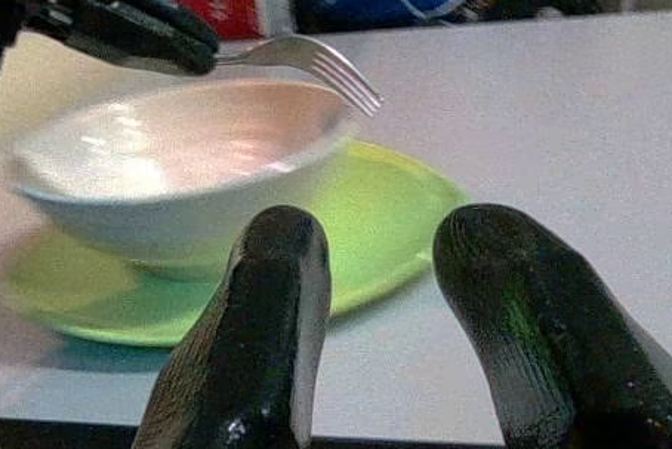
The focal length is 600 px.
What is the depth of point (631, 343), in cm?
6.5
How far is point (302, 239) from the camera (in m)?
0.092
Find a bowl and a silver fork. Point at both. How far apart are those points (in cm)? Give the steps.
Bowl: at (156, 178), depth ≈ 32.0 cm
Silver fork: at (353, 89), depth ≈ 29.5 cm
Offset in the image plane ≈ 11.3 cm
Depth offset = 32.0 − 29.5 = 2.5 cm
Distance = √(offset in the image plane² + depth offset²) = √(11.3² + 2.5²) = 11.6 cm
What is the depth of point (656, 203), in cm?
30.7
